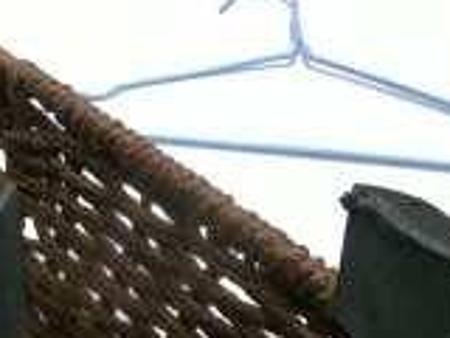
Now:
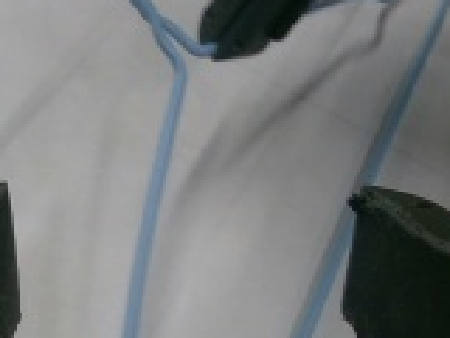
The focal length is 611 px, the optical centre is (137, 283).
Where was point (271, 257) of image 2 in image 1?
out of view
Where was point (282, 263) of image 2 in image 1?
out of view
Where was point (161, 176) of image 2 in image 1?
hidden
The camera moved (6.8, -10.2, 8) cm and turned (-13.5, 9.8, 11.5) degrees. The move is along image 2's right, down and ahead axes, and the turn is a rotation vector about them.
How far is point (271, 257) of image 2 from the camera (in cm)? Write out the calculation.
Same point in image 1: out of view, so can't triangulate
Depth by eye: about 24.2 cm
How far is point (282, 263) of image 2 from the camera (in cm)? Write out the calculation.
Same point in image 1: out of view, so can't triangulate
Depth by eye: about 24.2 cm
